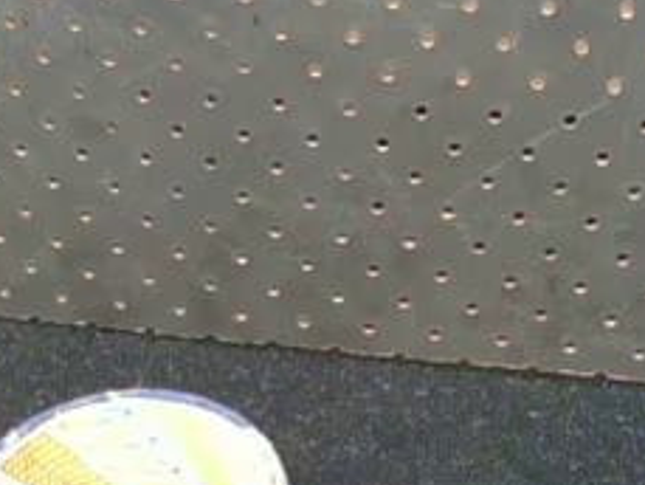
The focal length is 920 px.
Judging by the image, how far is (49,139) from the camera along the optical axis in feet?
1.199

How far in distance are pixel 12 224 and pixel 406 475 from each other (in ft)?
0.639

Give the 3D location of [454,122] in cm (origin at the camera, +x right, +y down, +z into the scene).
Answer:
(4.8, -4.4, 34.5)

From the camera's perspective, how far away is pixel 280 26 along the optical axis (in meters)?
0.335

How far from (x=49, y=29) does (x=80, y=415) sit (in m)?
0.159

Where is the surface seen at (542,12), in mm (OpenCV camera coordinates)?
(74, -79, 323)

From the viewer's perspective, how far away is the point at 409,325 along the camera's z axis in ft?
1.264

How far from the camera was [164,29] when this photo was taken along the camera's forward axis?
34.0cm

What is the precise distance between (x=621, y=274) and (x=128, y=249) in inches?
7.77

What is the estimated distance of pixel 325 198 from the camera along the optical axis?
1.195 ft

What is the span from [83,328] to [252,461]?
0.563 feet

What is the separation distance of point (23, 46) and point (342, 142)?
0.129 metres

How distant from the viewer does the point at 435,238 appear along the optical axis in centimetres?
36.7

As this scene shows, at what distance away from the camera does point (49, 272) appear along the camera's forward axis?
0.394 metres

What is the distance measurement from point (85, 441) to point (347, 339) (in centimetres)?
14.7

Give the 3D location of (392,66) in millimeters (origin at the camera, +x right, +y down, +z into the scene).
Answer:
(25, -64, 337)

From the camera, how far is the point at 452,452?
335 mm

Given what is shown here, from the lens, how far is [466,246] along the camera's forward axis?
1.204 feet
